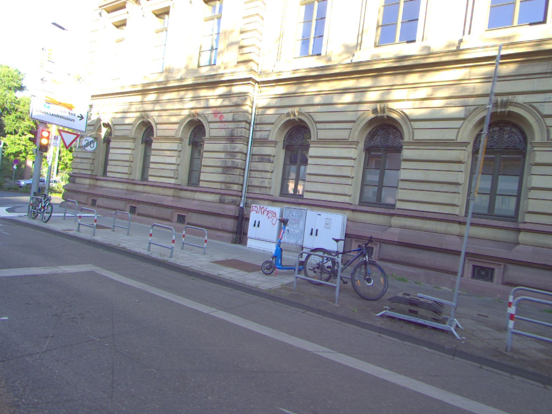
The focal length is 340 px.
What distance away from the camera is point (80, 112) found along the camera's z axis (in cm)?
1470

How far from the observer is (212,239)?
12232 mm

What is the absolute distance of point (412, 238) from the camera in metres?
8.75

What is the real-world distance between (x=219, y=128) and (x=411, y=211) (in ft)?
24.5

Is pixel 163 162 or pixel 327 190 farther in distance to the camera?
pixel 163 162

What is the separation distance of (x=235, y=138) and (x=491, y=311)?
919 cm

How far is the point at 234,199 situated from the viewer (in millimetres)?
12032

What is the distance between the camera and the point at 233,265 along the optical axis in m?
8.16

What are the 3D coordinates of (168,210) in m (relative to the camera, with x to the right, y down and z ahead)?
(-4.22, 0.14, 13.78)

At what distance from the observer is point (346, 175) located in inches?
397

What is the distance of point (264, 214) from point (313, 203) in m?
1.64

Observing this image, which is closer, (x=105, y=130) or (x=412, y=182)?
(x=412, y=182)

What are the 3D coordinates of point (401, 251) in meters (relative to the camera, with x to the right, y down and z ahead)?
(3.36, 1.15, 8.90)

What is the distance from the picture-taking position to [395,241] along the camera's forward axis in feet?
29.5

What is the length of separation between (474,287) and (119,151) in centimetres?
1519

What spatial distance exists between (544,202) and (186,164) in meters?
12.0

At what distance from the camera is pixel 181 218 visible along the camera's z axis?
13.7m

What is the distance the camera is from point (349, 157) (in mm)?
10111

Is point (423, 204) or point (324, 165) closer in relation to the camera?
point (423, 204)

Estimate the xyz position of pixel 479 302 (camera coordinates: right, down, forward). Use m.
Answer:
(4.36, 1.96, 6.98)

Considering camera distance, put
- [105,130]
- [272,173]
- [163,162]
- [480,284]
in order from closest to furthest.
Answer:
[480,284]
[272,173]
[163,162]
[105,130]

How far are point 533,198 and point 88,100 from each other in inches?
635

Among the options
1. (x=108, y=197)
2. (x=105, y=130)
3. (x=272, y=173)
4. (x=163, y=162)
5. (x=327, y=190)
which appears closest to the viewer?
(x=327, y=190)
